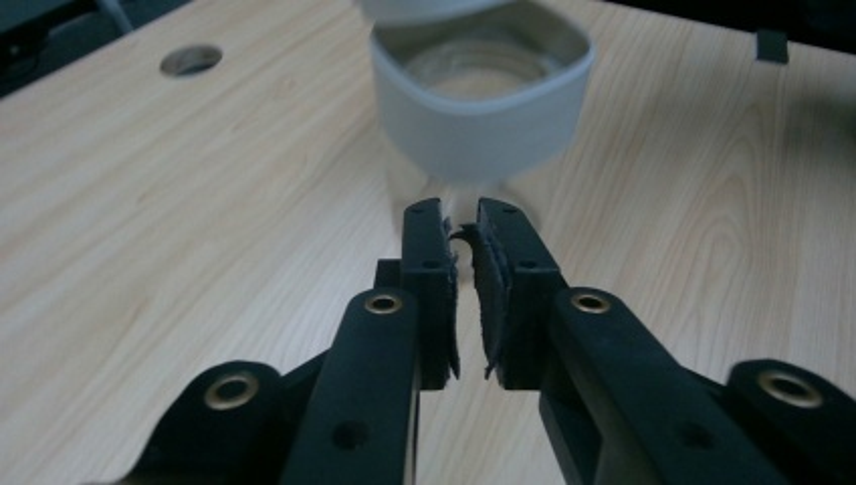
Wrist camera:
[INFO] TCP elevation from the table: 0.095 meters
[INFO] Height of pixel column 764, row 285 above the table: 0.000 meters
